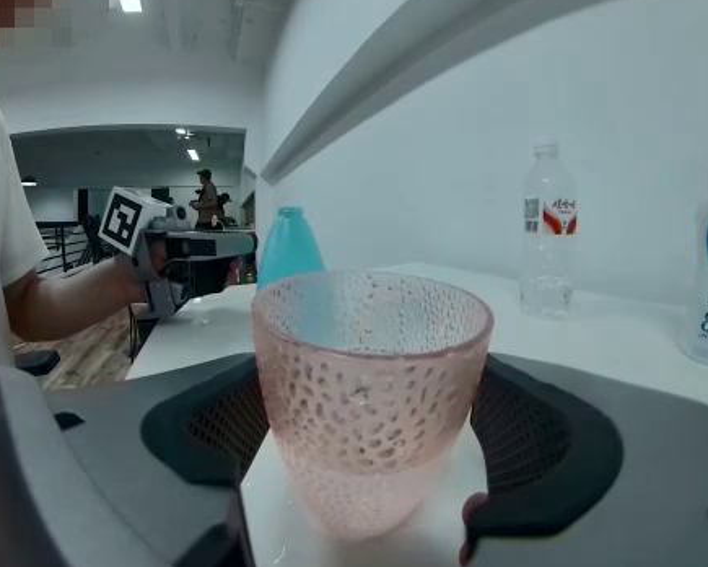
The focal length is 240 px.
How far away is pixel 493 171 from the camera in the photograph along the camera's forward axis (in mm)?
491

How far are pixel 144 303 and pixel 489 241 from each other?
67.3cm

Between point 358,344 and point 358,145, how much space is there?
112.4 centimetres

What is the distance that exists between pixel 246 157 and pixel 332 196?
101.27 inches

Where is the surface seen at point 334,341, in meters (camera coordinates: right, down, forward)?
(-0.008, 0.025, 0.107)

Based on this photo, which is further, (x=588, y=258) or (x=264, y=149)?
(x=264, y=149)

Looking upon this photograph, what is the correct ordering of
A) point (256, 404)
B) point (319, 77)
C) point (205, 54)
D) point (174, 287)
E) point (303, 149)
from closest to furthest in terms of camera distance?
point (256, 404)
point (174, 287)
point (319, 77)
point (303, 149)
point (205, 54)

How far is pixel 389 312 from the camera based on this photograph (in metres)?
0.104

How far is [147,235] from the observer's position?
23.5cm

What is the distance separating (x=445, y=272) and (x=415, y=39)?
2.460 feet

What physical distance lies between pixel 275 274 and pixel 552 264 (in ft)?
1.034

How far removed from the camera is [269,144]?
7.369 feet

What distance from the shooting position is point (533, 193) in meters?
0.245

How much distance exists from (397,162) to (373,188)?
0.621 feet

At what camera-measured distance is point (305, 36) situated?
1.082 meters

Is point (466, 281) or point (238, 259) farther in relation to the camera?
point (466, 281)

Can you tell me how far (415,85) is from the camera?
63.4 cm

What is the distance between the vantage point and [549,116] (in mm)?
339

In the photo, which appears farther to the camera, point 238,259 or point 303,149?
point 303,149

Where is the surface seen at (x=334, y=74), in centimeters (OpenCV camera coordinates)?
(-9.3, -86.0, 79.5)

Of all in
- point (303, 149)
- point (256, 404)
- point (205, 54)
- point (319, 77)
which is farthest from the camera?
point (205, 54)

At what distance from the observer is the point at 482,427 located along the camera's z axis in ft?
0.247

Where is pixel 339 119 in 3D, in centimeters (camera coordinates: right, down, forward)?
(-9.0, -88.9, 115.7)
